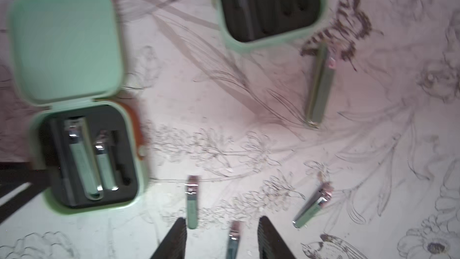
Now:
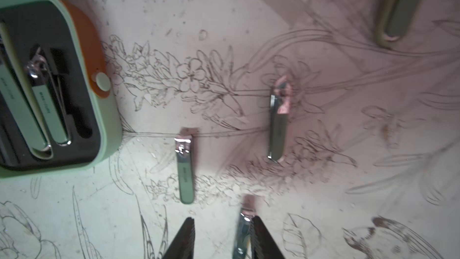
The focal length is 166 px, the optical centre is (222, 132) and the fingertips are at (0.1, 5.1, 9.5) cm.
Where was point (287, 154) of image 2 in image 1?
[259, 192]
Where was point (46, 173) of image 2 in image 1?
[97, 210]
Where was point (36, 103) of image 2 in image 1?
[97, 164]
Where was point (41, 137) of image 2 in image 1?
[95, 185]
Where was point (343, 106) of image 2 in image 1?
[292, 161]
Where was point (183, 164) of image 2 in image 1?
[191, 201]
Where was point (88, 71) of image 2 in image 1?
[137, 146]
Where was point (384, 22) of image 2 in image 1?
[309, 113]
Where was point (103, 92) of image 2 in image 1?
[142, 156]
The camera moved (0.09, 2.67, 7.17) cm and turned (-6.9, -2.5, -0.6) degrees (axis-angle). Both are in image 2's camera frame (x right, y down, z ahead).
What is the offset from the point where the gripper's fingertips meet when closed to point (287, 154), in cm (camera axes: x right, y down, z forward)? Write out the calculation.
Same point in image 1: (259, 192)
Lens distortion: small
Corrected for the turn = (259, 192) rotated by (6.9, 2.5, 0.6) degrees = (265, 171)
Shift in x = 265 − 287 = -22 px
Pixels from centre = 265 − 222 = 43 px
Depth = (focal length × move right − pixels from centre × move ahead) ÷ shift = (166 × 0.09 − 43 × 7.17) ÷ (-22) = (14.94 − 308.31) ÷ (-22) = -293.37 ÷ (-22) = 13.3 cm
Right of the camera = (x − centre x) × depth ÷ focal length = (287 − 222) × 13.3 ÷ 166 = 5.2 cm
Down from the camera = (y − centre y) × depth ÷ focal length = (154 − 132) × 13.3 ÷ 166 = 1.8 cm
Offset = (right, down, depth) − fingertips = (5.2, 1.8, 13.3) − (0.1, 5.1, 9.5) = (5.1, -3.3, 3.8) cm
Would closing now pinch that exact spot? no
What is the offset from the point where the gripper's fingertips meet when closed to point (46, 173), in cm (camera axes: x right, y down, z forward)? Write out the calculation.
Same point in image 1: (97, 210)
Lens distortion: small
Corrected for the turn = (97, 210) rotated by (6.9, 2.5, 0.6) degrees = (113, 184)
Shift in x = 113 − 46 = 67 px
Pixels from centre = 113 − 222 = -109 px
Depth = (focal length × move right − pixels from centre × move ahead) ÷ shift = (166 × 0.09 − (-109) × 7.17) ÷ 67 = (14.94 − (-781.53)) ÷ 67 = 796.47 ÷ 67 = 11.9 cm
Right of the camera ≈ -12.7 cm
Down from the camera ≈ 2.7 cm
Offset = (right, down, depth) − fingertips = (-12.7, 2.7, 11.9) − (0.1, 5.1, 9.5) = (-12.8, -2.4, 2.4) cm
Would closing now pinch that exact spot? no
